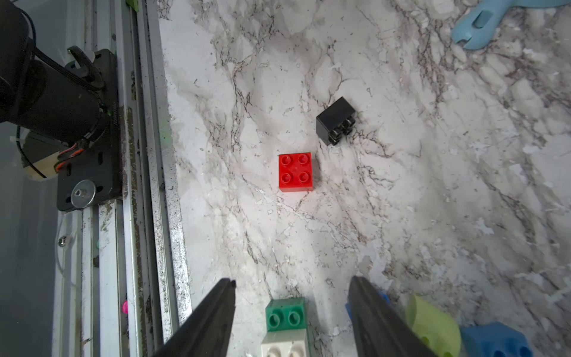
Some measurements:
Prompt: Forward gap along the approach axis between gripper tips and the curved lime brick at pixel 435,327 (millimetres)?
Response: 23 mm

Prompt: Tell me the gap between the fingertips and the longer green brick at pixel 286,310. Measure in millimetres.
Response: 83 mm

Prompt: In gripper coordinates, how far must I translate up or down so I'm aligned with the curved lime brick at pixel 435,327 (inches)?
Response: Down: 2.7 in

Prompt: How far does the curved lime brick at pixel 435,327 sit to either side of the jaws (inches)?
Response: Right: 4.2 in

